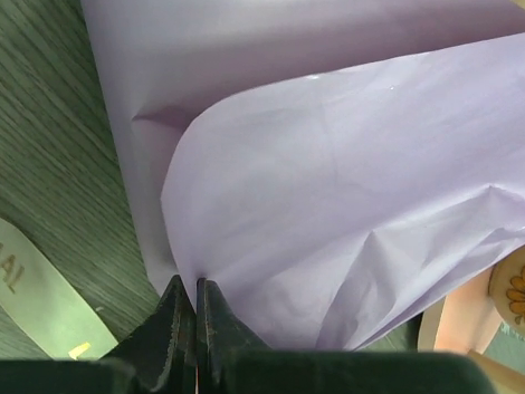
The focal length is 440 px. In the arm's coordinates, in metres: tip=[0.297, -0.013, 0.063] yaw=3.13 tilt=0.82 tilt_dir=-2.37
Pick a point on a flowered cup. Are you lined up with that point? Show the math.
Flowered cup: at (524, 285)
Spot straight below the gripper: (124, 246)
Error right in the image ≈ 0.335 m
Error up in the image ≈ -0.093 m
Image right, in the arm's axes = (cos(yaw), sin(yaw)) = (cos(3.13), sin(3.13)) = (-1.000, 0.012)
Image up, in the arm's axes = (-sin(yaw), cos(yaw)) = (-0.012, -1.000)
Move = error right · image right + error up · image up = 0.335 · (-1.000, 0.012) + (-0.093) · (-0.012, -1.000) = (-0.334, 0.097) m
Goal = tip + move = (0.297, -0.013) + (-0.334, 0.097) = (-0.037, 0.084) m
Distance to move = √((-0.334)² + 0.097²) = 0.348 m
Lined up (within 0.02 m)? 0.348 ≥ 0.02, so no
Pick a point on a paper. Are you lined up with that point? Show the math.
Paper: at (341, 198)
Spot straight below the gripper: (124, 246)
Error right in the image ≈ 0.081 m
Error up in the image ≈ 0.019 m
Image right, in the arm's axes = (cos(yaw), sin(yaw)) = (cos(3.13), sin(3.13)) = (-1.000, 0.012)
Image up, in the arm's axes = (-sin(yaw), cos(yaw)) = (-0.012, -1.000)
Move = error right · image right + error up · image up = 0.081 · (-1.000, 0.012) + 0.019 · (-0.012, -1.000) = (-0.081, -0.018) m
Goal = tip + move = (0.297, -0.013) + (-0.081, -0.018) = (0.216, -0.031) m
Distance to move = √((-0.081)² + (-0.018)²) = 0.083 m
Lined up (within 0.02 m)? 0.083 ≥ 0.02, so no
